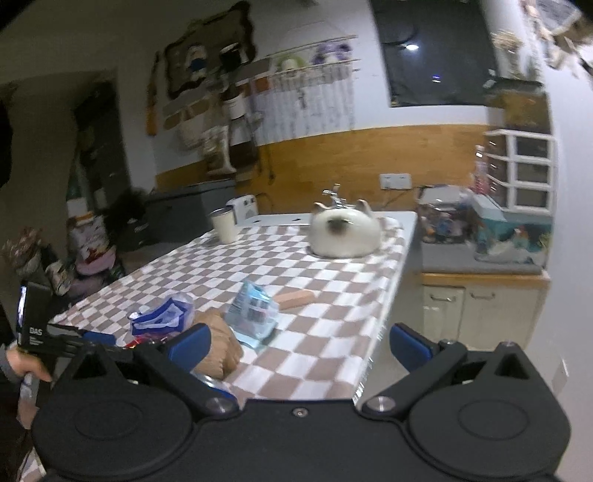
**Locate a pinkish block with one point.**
(295, 299)

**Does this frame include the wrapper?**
yes

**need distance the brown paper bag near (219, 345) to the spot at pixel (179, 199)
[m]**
about 1.641m

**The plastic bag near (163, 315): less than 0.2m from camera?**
no

